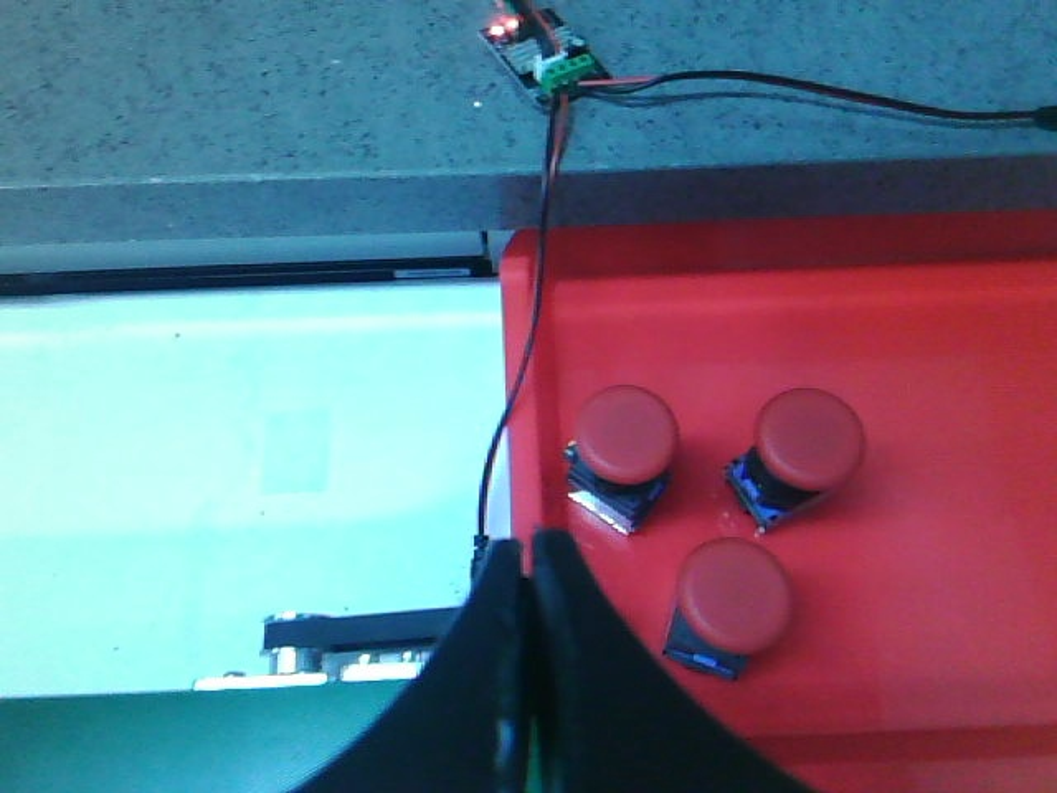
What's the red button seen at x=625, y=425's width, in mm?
Close to 37 mm.
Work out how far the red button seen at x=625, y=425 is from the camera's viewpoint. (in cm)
I'd say 29.4 cm.
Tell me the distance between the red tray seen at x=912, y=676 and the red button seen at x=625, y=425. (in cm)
Roughly 15.8 cm in a straight line.
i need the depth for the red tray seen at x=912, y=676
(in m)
0.325 m, roughly.
